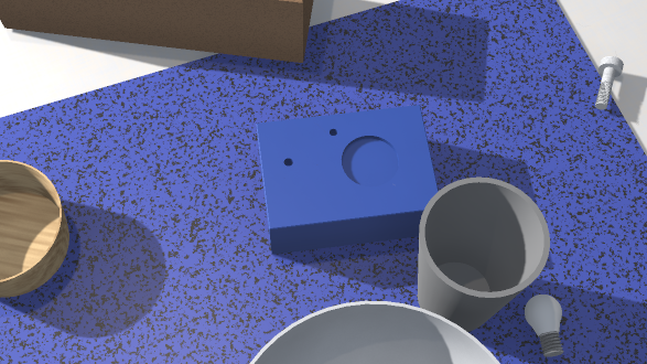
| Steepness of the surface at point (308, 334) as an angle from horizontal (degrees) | 78 degrees |
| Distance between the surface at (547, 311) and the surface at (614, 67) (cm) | 19 cm |
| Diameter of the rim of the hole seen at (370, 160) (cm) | 3 cm |
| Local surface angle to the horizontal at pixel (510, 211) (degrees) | 84 degrees |
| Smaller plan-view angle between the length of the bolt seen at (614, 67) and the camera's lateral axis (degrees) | 71 degrees |
